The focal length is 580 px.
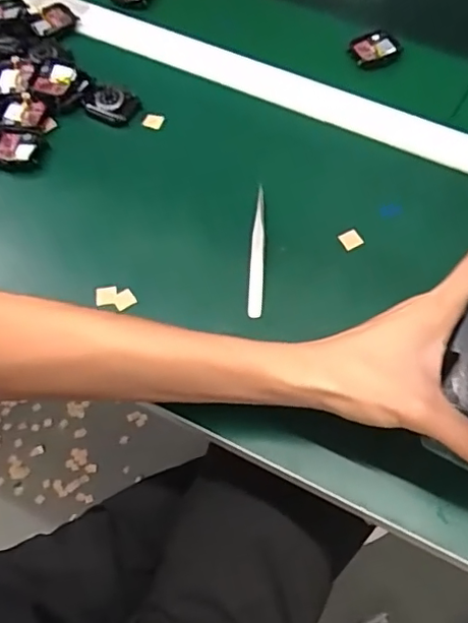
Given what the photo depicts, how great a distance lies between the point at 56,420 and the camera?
1262mm

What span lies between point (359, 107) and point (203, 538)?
402mm

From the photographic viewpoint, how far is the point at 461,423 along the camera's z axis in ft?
1.000

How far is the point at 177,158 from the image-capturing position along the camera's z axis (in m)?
0.546

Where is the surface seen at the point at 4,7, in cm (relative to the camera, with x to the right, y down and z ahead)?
(-21.6, -28.6, 66.9)

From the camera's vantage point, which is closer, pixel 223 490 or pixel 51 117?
pixel 223 490

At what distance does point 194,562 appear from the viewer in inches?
17.91

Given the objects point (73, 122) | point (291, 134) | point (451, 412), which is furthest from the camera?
point (73, 122)

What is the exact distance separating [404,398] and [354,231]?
0.195 metres

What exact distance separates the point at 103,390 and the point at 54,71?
34.8cm

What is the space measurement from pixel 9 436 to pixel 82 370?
3.221 feet

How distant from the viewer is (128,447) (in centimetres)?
121.3

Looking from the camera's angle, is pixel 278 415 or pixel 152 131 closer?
pixel 278 415

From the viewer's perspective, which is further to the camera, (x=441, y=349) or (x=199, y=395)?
(x=199, y=395)

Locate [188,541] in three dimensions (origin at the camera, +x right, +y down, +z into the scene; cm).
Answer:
(-3.8, 19.2, 47.1)

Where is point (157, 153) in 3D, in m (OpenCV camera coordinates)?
(-0.064, -0.133, 0.563)

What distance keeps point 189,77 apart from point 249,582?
463 millimetres

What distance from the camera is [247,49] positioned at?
0.619 meters

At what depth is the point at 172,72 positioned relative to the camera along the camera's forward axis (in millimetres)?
617

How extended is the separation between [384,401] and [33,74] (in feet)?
1.519

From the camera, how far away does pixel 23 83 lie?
0.604 m

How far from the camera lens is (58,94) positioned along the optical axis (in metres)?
0.595

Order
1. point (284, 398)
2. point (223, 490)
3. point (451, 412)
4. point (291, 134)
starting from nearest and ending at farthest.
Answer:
point (451, 412) → point (284, 398) → point (223, 490) → point (291, 134)
